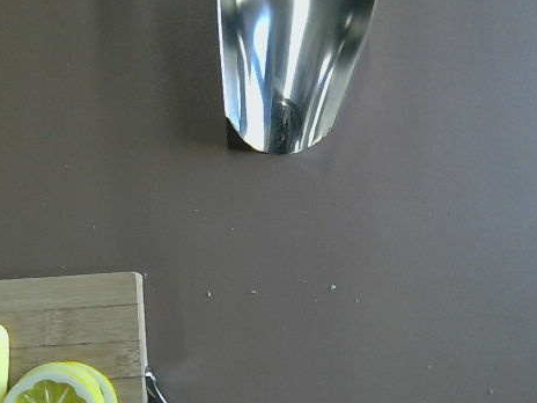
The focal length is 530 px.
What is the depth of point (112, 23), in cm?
36.2
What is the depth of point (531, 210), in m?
0.357
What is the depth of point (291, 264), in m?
0.352
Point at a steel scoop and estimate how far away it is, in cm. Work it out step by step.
Pixel: (294, 66)
Endpoints: (221, 75), (352, 75)
Apparent size = 352 - 221 = 131 px
Actual size ≈ 8.3 cm
Depth = focal length · actual size / apparent size = 530 · 8.3 / 131 = 33.6 cm
